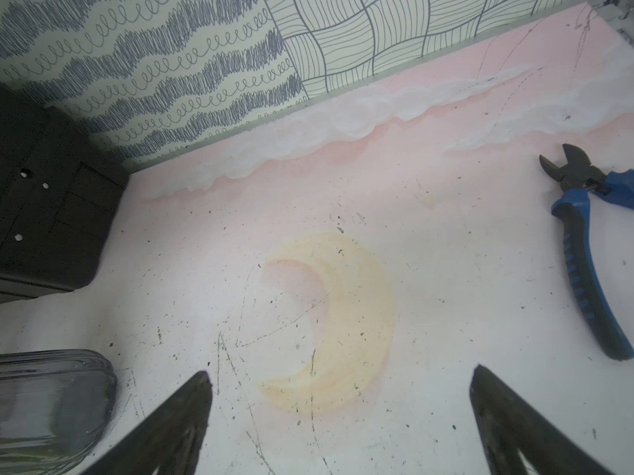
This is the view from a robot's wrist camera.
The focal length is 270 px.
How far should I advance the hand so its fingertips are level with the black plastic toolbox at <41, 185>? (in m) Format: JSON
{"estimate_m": 0.233}
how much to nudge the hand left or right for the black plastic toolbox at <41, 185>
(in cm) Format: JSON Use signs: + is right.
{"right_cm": -34.7}
